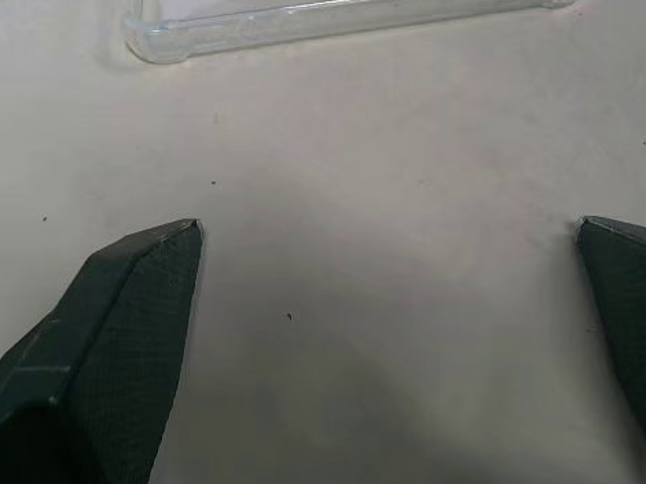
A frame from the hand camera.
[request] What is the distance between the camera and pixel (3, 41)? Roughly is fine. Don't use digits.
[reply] fifteen centimetres
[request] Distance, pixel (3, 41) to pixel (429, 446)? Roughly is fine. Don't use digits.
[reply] fifteen centimetres
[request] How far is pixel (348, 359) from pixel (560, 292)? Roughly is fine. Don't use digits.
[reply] four centimetres
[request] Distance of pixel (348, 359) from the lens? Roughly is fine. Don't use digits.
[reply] nine centimetres
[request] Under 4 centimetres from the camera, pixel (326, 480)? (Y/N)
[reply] N
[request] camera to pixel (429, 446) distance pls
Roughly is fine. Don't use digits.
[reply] eight centimetres
